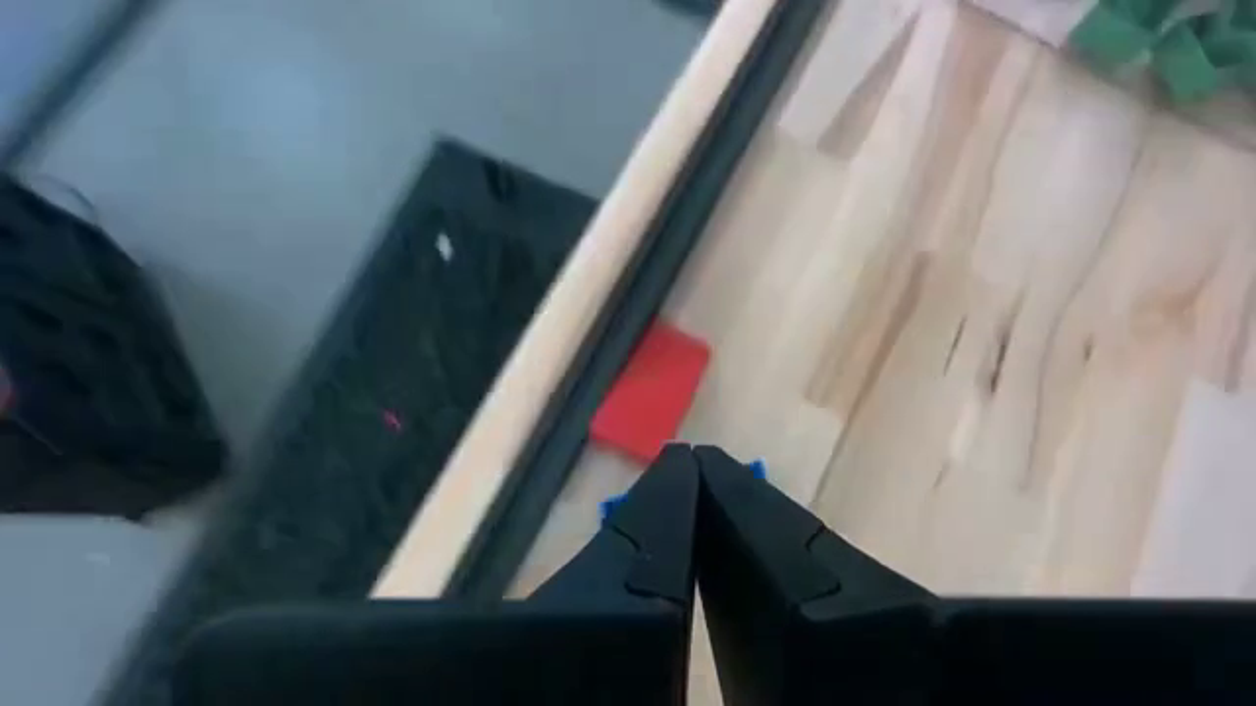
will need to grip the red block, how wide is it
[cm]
3.0 centimeters
